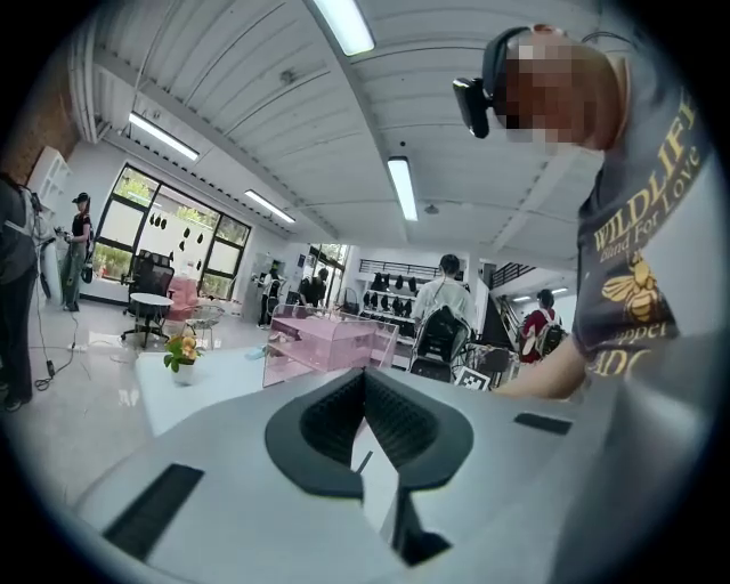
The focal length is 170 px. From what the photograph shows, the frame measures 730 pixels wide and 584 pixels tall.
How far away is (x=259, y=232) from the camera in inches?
165.67

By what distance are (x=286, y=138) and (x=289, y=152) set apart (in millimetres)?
258

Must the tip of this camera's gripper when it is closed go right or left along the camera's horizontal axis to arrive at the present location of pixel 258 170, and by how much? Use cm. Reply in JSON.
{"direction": "left", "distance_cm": 168.6}

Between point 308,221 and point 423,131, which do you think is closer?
point 423,131

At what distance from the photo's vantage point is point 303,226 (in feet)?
14.204

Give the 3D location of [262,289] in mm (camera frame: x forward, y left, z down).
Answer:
(4284, 2775, 49)

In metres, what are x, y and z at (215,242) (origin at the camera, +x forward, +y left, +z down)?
(3.442, 3.760, -1.131)

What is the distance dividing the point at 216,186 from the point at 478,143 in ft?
15.630

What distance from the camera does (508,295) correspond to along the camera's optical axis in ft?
20.240

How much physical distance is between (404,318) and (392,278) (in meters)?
0.820

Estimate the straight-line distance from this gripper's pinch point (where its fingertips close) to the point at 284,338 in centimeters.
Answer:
45.4

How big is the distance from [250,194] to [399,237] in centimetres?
326.2

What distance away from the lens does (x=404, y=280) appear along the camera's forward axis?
3.291 m

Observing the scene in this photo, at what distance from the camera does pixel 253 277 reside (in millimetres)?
4004

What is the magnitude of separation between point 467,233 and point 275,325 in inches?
145.22

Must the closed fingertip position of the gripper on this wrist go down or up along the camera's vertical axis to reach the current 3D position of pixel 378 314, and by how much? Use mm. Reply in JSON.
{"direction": "down", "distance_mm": 467}

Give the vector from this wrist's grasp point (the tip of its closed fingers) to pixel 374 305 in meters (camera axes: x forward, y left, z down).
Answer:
(3.261, -0.184, 0.297)

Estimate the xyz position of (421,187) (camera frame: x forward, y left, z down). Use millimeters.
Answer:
(2207, -811, -1436)

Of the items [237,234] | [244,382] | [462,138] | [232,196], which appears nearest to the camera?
[244,382]

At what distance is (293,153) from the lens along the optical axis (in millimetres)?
1896

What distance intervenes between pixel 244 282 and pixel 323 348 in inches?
182.64

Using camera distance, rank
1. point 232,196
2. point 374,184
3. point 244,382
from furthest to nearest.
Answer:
point 232,196 → point 374,184 → point 244,382

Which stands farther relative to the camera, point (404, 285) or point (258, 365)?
point (404, 285)

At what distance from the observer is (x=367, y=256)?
19.067 ft

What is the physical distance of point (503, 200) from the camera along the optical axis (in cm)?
189.1

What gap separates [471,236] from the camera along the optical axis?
124.41 inches

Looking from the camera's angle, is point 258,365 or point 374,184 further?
point 374,184
